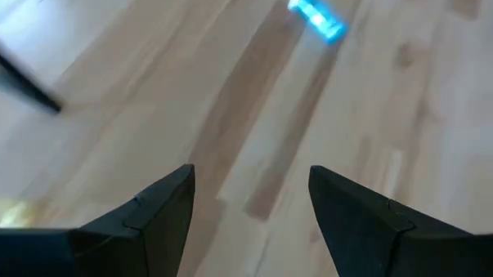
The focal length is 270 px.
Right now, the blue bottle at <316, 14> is 231mm from the gripper tips.
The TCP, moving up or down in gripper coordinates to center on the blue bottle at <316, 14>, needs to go 77mm up.
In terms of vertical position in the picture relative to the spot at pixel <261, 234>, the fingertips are further up.
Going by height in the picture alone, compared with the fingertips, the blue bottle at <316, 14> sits higher.
